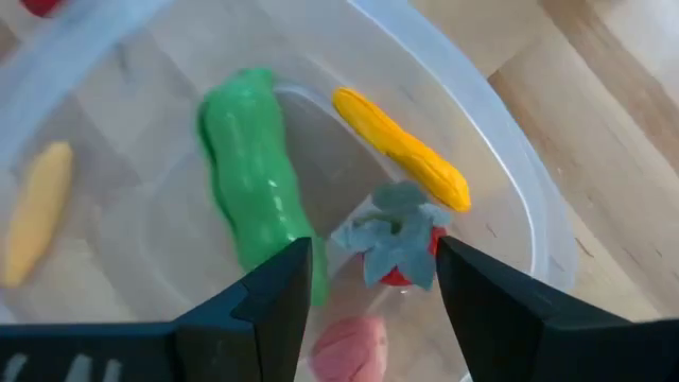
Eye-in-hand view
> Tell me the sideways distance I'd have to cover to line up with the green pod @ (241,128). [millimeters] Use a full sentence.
Measured sideways from the fingers, the position of the green pod @ (241,128) is 45 mm to the left.
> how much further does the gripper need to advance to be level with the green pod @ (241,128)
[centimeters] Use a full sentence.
In the gripper's forward direction, the gap from the tips to the green pod @ (241,128) measures 1.8 cm.
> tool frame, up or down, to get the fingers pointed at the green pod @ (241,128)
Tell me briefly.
The gripper should go up.
